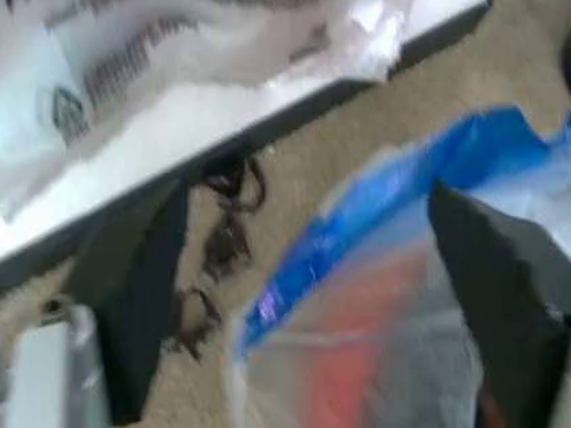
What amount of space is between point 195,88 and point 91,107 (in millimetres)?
117

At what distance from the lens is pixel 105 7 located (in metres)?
0.249

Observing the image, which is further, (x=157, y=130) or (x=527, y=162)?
(x=157, y=130)

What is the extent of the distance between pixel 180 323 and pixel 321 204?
20.8 centimetres

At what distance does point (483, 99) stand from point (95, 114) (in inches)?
23.42

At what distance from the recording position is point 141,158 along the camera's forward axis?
0.416m

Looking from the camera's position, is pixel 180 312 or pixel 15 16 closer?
pixel 15 16

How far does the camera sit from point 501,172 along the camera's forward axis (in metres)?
0.189

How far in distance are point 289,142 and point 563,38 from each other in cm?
53.6

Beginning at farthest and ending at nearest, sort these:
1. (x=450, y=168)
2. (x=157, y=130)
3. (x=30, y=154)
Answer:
(x=157, y=130) > (x=30, y=154) > (x=450, y=168)

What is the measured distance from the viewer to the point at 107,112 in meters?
0.282

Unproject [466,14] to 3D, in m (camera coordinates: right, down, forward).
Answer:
(0.270, -0.224, 0.656)

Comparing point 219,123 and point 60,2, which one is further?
point 219,123

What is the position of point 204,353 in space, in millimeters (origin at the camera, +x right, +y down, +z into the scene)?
(-89, 114, 479)

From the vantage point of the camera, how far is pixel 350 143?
1.970 feet

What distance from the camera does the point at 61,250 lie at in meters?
0.449

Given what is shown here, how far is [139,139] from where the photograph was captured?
386 mm

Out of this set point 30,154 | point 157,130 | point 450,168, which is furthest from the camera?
point 157,130

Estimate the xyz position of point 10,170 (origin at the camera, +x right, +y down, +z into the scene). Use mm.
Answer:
(-163, -19, 253)

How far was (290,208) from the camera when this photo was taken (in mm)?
552

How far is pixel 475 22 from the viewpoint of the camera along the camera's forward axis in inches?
27.34

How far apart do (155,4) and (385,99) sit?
43.2 cm
